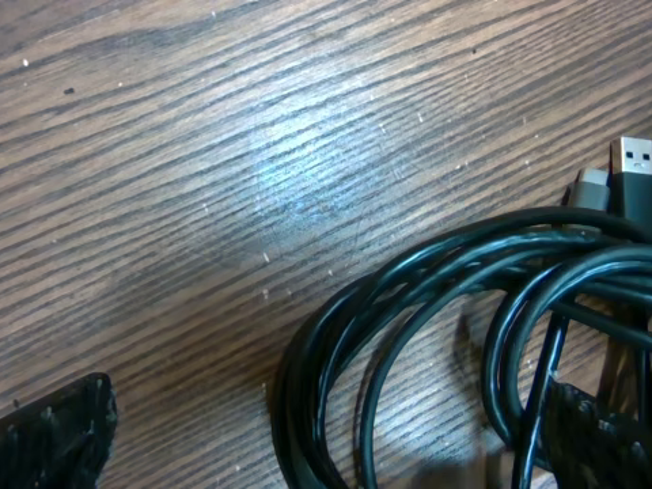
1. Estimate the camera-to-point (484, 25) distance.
I'd estimate 14.3 cm.
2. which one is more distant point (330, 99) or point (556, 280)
I think point (330, 99).
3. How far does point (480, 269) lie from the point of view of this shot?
It's about 11.8 cm away.
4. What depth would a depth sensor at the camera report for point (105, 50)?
Depth: 13.0 cm.
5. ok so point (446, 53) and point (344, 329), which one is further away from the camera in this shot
The farther one is point (446, 53).
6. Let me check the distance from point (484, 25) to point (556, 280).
That's roughly 8.8 cm.
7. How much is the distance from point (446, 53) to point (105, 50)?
I'd say 10.4 cm.
